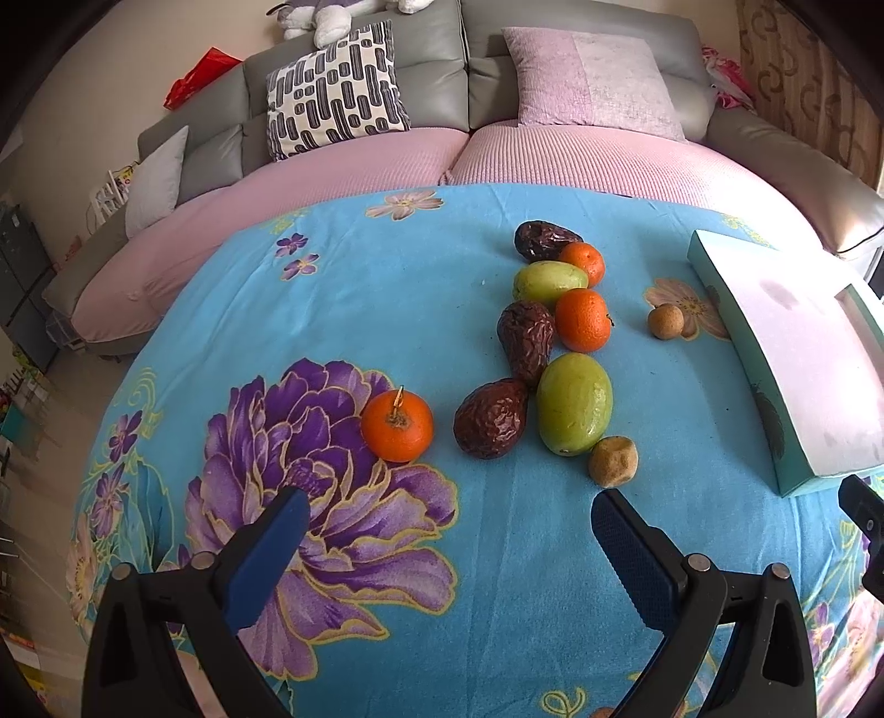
Scanning the image column by column from right to left, which do you reach first, the orange at pixel column 397, row 420 or the small brown round fruit at pixel column 615, row 454? the small brown round fruit
If the frame were rotated by two half-turns, where would the orange at pixel column 397, row 420 sit relative to the small brown round fruit at pixel column 615, row 454, left or right? left
